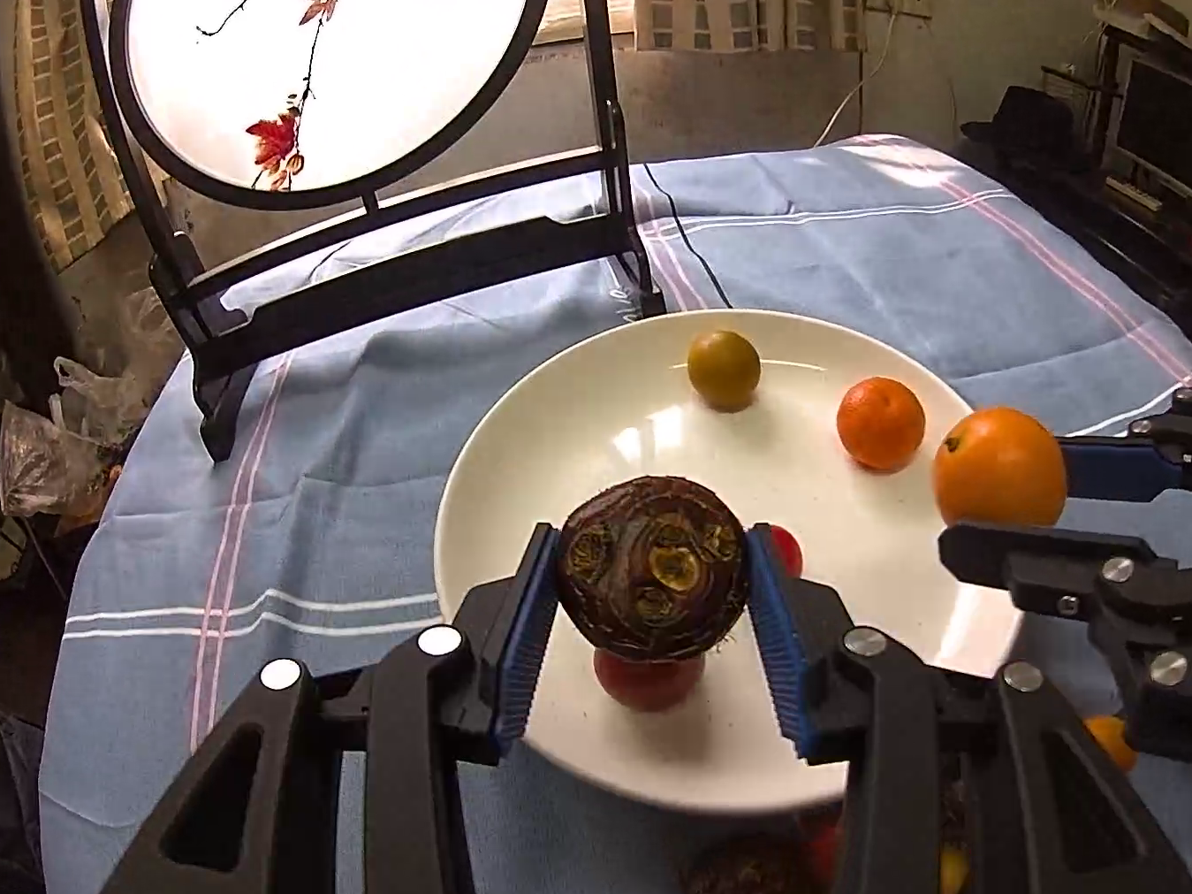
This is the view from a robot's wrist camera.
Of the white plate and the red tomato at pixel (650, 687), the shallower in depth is the red tomato.
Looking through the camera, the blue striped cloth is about 23.4 cm away.
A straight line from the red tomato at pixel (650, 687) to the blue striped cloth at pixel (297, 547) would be 19.9 cm long.
